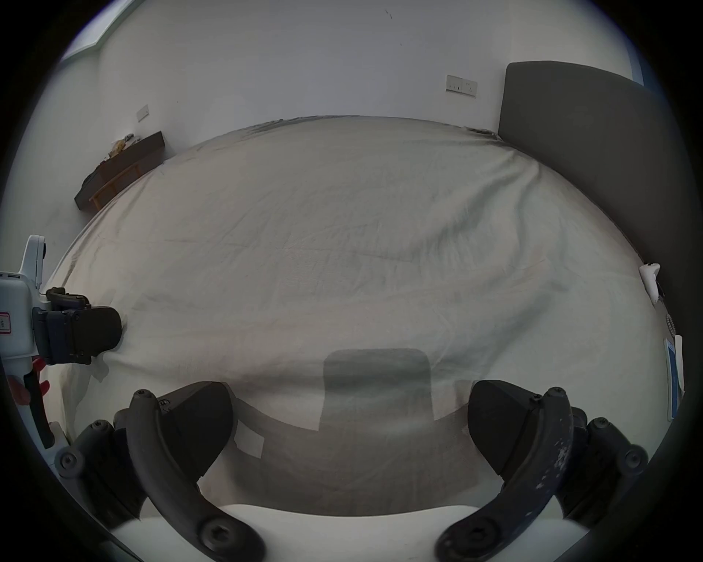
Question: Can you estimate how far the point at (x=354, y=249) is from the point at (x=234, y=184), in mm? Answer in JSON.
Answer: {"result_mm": 230}

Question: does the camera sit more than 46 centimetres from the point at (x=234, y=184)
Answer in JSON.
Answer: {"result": false}

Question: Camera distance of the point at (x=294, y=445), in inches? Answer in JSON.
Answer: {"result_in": 2.5}

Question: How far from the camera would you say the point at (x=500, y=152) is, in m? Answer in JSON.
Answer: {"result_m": 0.442}

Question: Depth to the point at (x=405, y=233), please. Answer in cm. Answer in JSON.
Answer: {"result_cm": 15.1}

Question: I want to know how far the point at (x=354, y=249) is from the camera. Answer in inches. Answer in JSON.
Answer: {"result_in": 5.5}

